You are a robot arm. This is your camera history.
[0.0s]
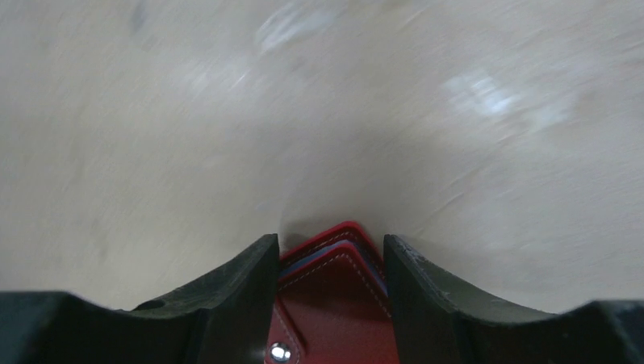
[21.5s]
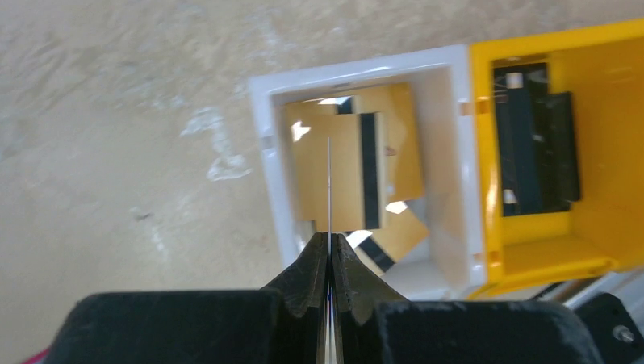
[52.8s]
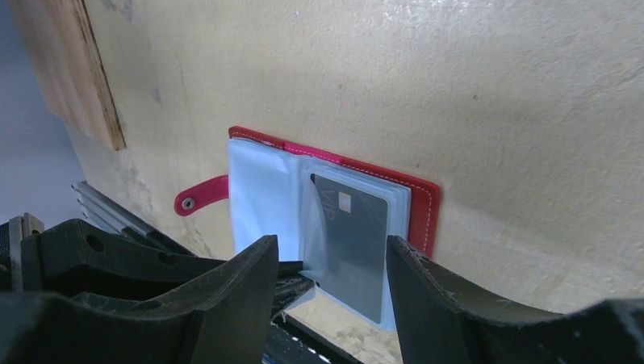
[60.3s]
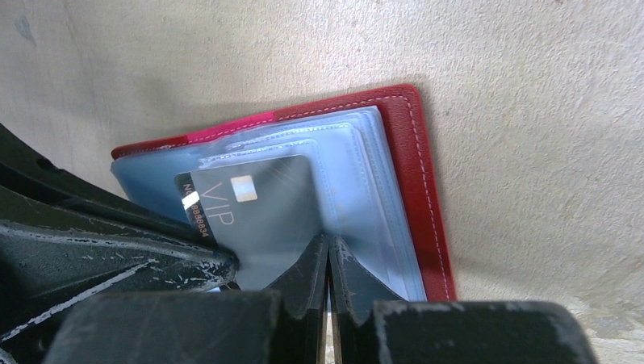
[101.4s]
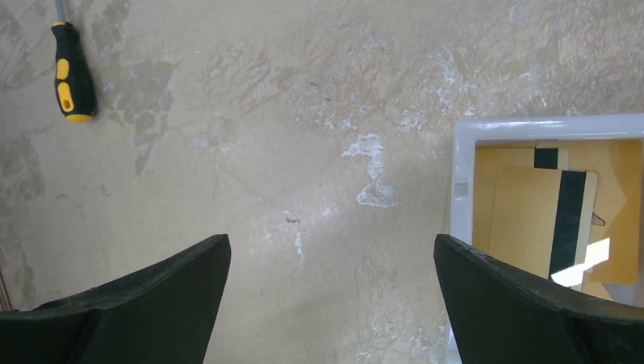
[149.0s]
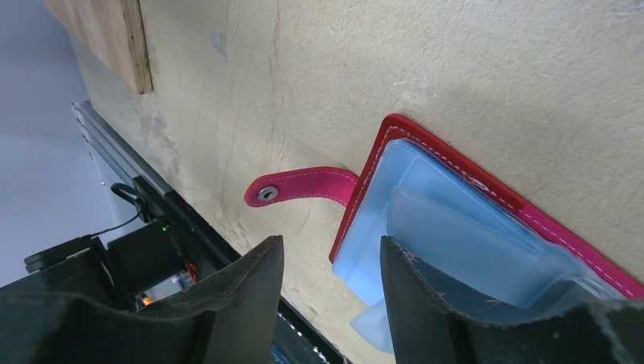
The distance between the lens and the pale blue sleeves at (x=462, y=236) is 0.125 m.
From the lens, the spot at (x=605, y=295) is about 0.099 m away.
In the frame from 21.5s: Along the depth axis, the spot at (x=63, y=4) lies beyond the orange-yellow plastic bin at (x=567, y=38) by 0.062 m.
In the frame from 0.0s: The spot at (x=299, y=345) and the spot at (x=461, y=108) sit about 0.115 m from each other.
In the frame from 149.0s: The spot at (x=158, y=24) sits 0.253 m from the camera.
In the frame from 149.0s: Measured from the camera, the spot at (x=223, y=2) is 0.188 m away.
